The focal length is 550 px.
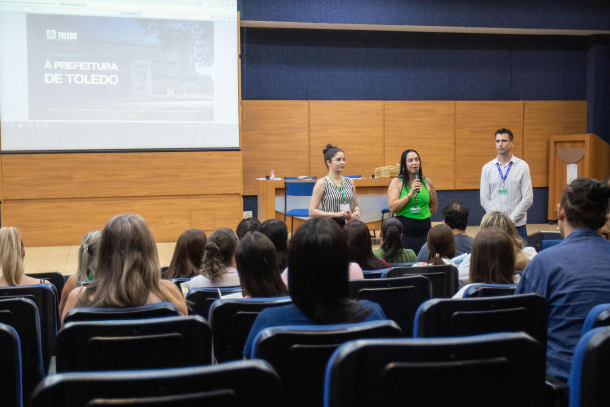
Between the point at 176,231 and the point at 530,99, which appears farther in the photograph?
the point at 530,99

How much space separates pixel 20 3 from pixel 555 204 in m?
8.40

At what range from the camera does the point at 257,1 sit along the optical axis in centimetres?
797

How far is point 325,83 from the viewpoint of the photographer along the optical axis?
8.91 meters

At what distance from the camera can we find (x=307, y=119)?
8.83m

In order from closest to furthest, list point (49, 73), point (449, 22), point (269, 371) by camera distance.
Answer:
point (269, 371)
point (49, 73)
point (449, 22)

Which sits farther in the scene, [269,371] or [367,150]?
[367,150]

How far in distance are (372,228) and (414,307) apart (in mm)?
5127

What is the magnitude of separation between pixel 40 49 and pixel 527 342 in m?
7.36

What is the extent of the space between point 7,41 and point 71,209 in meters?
2.24

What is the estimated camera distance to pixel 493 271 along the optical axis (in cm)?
245

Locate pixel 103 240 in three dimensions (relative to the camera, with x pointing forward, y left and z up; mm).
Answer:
(2090, 763, -141)

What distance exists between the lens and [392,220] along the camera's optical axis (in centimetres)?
380

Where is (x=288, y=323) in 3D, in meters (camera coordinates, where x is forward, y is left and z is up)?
(1.56, 0.05, -0.34)

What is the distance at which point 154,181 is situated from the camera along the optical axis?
750cm

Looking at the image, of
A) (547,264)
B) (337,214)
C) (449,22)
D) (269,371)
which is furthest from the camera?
(449,22)

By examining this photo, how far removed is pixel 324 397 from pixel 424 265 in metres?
2.07

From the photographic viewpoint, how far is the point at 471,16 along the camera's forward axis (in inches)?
336

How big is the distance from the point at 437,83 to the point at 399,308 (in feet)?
24.3

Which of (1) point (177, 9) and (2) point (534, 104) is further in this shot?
(2) point (534, 104)

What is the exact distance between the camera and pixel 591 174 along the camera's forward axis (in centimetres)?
888

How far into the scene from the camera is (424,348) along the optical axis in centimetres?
110

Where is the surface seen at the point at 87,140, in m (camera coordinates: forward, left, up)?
(7.26, 2.86, 0.83)
